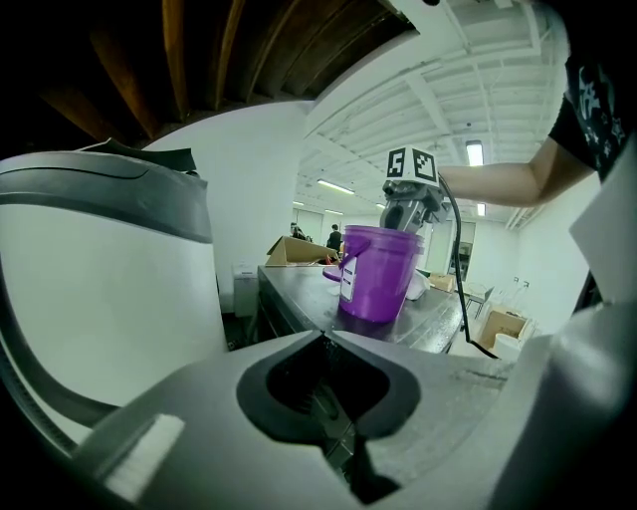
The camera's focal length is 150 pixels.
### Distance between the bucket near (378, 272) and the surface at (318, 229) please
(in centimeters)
Around 506.8 centimeters

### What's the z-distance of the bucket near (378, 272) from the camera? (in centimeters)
Around 23.9 centimeters

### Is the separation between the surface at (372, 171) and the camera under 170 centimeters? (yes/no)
No

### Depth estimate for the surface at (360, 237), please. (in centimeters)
Around 24.5 centimeters

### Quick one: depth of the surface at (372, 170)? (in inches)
Around 114.9 inches

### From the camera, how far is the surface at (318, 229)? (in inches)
Around 205.1 inches

